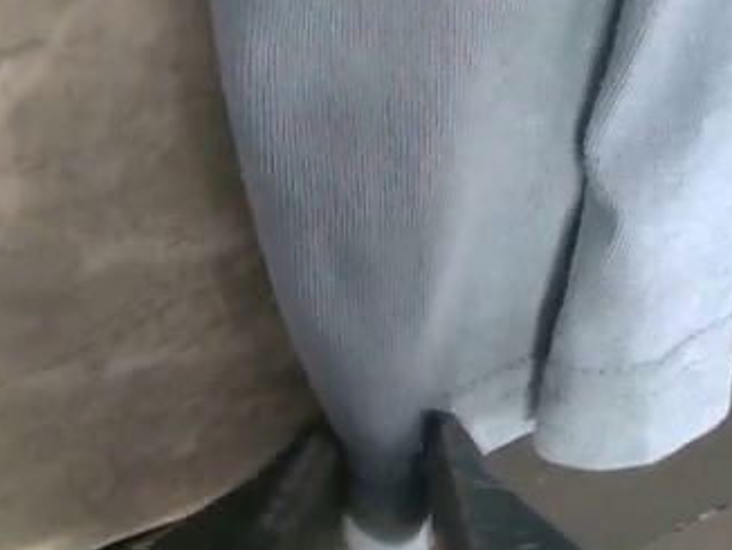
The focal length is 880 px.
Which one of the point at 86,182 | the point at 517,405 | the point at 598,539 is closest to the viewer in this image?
the point at 86,182

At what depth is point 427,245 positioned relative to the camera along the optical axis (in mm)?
120

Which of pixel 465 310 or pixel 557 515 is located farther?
pixel 557 515

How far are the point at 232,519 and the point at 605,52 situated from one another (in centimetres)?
8.2

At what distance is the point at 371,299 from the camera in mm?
121

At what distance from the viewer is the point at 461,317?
0.134 meters

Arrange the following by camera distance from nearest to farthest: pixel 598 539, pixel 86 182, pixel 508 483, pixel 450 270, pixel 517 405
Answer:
pixel 86 182 → pixel 450 270 → pixel 517 405 → pixel 508 483 → pixel 598 539

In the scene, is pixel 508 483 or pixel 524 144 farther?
pixel 508 483

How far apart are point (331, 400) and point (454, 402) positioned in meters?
0.023

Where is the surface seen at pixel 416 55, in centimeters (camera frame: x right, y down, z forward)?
(0.6, -2.6, 10.7)

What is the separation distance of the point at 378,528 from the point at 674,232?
6.8cm

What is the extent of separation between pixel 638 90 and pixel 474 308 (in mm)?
40

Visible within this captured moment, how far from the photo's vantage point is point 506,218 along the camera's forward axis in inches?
5.15

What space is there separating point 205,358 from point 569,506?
112mm

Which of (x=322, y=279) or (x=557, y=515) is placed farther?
(x=557, y=515)

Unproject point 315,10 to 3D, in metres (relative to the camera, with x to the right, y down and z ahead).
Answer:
(-0.005, -0.029, 0.100)

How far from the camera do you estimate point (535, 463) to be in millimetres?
187

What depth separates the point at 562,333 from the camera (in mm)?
147

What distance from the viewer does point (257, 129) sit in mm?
105

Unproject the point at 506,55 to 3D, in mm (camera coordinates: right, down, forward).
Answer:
(18, -28, 114)

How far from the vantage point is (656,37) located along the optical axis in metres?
0.122

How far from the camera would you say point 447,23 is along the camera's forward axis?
0.349 ft
